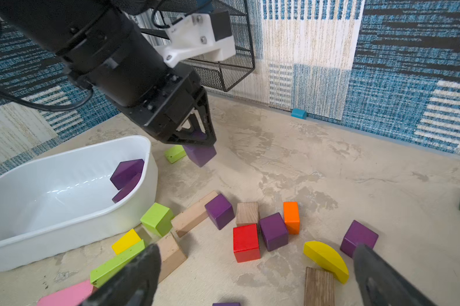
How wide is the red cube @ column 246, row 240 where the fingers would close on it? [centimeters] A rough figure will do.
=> 3cm
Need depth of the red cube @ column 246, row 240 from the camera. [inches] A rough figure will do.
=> 9in
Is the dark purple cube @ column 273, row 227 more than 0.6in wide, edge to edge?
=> yes
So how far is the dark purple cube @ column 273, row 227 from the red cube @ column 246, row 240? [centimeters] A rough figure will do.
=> 4cm
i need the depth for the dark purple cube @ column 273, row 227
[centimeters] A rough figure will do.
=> 25cm
